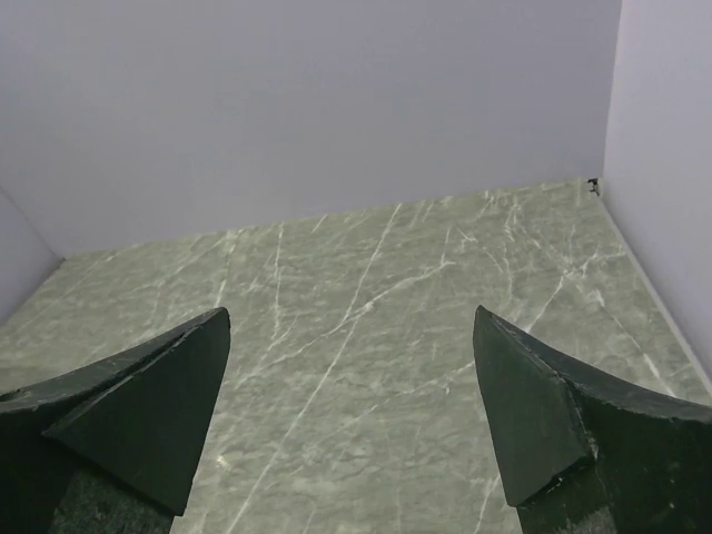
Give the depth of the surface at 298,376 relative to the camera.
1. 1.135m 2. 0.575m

2

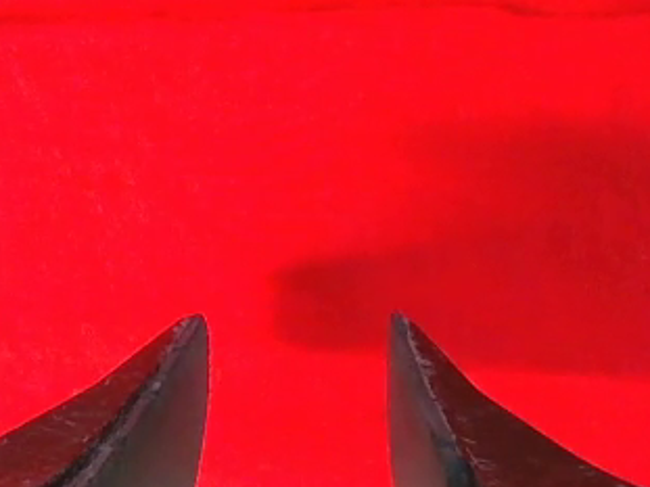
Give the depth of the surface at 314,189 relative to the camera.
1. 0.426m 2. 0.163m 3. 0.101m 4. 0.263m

2

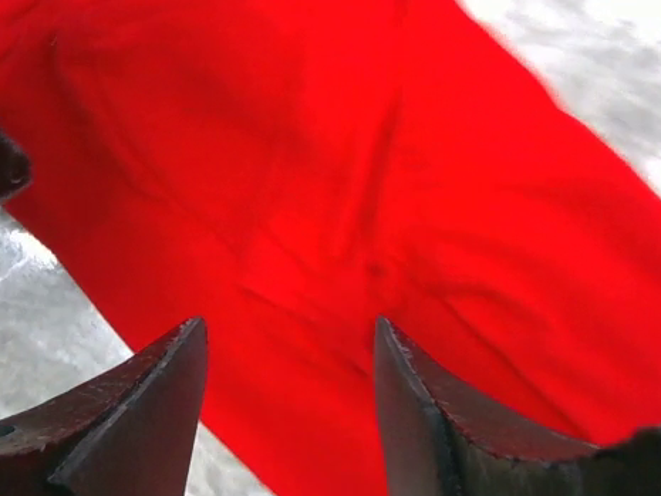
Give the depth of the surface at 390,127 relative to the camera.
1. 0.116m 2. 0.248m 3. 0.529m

2

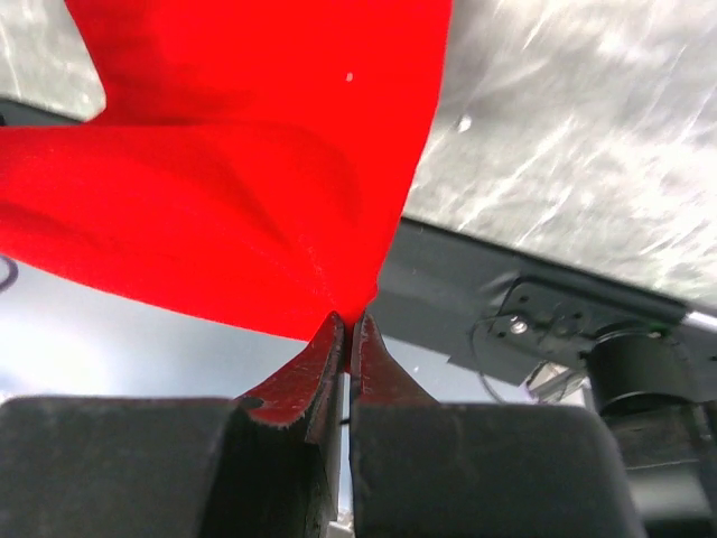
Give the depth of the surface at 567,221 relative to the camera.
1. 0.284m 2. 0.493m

1

